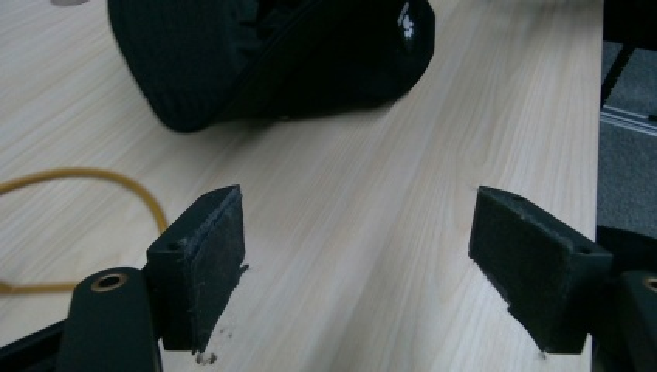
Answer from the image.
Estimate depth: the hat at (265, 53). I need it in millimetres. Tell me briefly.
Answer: Maybe 168 millimetres.
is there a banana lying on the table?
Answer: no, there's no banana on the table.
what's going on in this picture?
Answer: a gripper with two dark, open jaws is over a light wood-grain table with a black cap-like item and a yellowish cord on it.
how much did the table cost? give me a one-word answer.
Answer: unknown
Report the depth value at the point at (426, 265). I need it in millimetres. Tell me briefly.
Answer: It's about 182 millimetres away.
